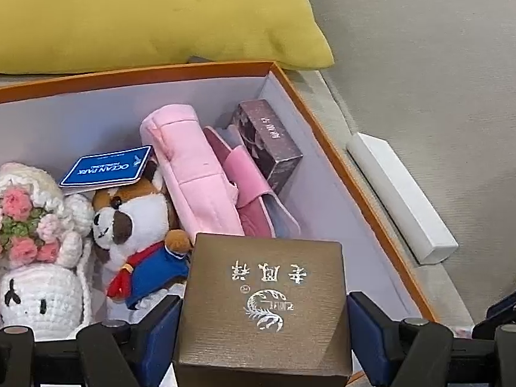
Please tell me the depth of the pink pouch seen at (187, 169) as seen from the camera. Give it in millimetres. Reply in plain English.
It's 271 mm away.
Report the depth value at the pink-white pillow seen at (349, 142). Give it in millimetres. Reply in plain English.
I'd need a view that shows the pink-white pillow, and this one doesn't.
The small purple box: how wide in millimetres? Reply in plain English.
Close to 30 mm.
Locate the beige sofa with one point.
(473, 36)
